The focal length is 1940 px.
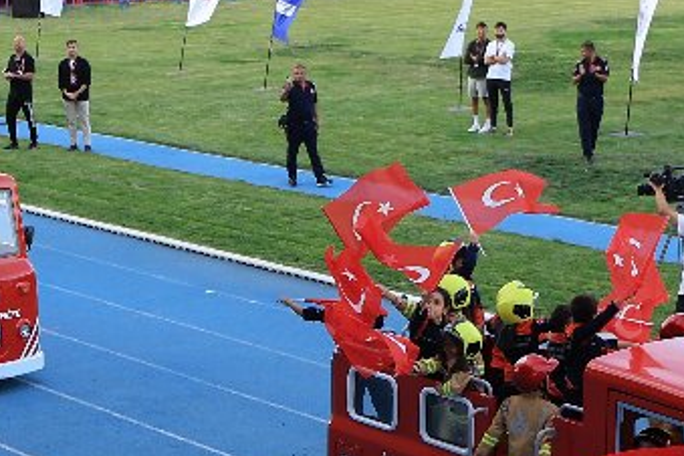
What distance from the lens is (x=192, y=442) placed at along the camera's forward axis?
16.0 metres

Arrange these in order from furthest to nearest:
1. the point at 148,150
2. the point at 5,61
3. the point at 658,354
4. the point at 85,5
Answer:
the point at 85,5, the point at 5,61, the point at 148,150, the point at 658,354

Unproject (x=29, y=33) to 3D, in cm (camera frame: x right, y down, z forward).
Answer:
(-798, -497, 4981)

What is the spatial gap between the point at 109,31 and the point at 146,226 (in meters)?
25.4

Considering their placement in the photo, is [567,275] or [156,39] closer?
[567,275]

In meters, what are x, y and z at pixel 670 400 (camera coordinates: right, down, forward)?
(1.75, 0.92, 10.35)

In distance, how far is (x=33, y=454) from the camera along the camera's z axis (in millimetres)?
15840

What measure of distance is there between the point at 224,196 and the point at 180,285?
5257 mm

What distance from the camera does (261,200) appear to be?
26.6 metres

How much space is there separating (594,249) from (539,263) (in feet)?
3.46

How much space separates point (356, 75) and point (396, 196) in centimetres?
2628

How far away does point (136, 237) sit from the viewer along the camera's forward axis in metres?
24.6

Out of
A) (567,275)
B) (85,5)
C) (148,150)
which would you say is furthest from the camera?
(85,5)

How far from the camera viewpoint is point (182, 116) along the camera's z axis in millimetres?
34492

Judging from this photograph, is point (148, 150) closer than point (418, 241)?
No

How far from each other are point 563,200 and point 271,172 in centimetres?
508

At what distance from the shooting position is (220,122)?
33.7m

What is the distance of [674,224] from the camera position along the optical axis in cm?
1644

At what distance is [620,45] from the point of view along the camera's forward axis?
143ft

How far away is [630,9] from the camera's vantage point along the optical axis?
173ft

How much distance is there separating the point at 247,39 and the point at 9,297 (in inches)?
1164

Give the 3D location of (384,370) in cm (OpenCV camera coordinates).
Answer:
(27, 90, 1231)

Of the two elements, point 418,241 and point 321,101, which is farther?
point 321,101
